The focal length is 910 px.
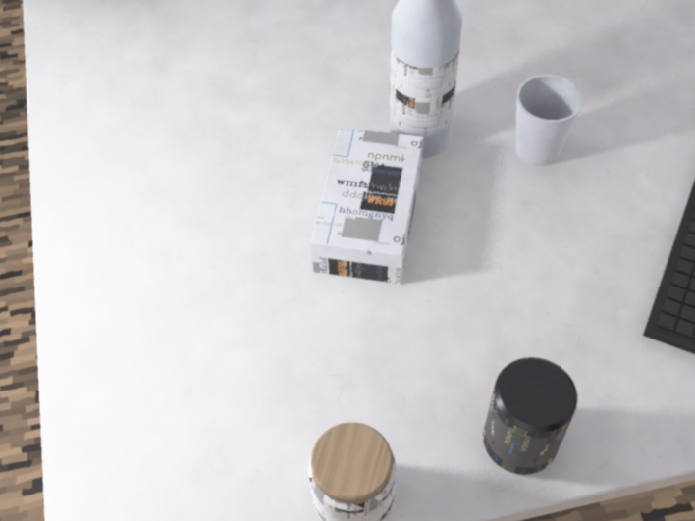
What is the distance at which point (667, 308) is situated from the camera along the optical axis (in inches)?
38.19

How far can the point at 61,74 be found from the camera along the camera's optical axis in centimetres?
121.2

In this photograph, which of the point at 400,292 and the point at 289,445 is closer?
the point at 289,445

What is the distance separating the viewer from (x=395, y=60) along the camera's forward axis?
101.0cm

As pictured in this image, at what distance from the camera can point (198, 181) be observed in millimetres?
1104

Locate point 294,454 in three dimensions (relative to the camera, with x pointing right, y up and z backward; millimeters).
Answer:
(-53, -193, -906)

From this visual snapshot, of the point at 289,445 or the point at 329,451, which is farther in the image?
the point at 289,445

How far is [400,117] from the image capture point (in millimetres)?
1070

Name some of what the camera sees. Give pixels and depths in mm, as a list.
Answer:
- cup (546,104): 1093 mm
- box (367,205): 1004 mm
- can (528,415): 805 mm
- jar (352,479): 789 mm

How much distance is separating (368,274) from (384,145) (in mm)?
155

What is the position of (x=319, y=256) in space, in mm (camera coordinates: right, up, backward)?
(-31, 4, -997)

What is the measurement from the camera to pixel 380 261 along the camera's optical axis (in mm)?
984

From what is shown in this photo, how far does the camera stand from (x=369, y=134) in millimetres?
1062

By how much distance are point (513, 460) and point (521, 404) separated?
7.9 cm

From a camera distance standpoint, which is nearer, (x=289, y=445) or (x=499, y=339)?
(x=289, y=445)

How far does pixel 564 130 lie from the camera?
104.8cm

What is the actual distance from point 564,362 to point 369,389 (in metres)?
0.206

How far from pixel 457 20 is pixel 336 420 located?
0.437 metres
